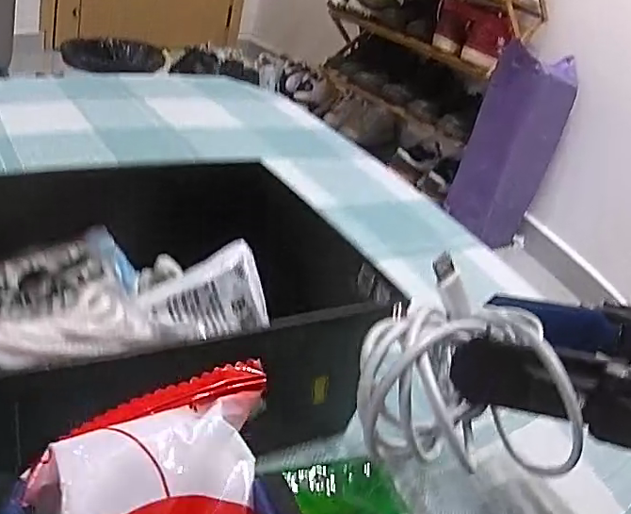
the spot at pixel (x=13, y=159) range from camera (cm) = 37.5
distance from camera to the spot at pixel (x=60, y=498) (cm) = 9.4
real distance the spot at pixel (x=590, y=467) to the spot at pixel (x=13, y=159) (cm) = 42.8
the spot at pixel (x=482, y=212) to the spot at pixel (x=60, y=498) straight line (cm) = 147.2
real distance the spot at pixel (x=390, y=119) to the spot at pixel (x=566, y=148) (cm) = 59.1
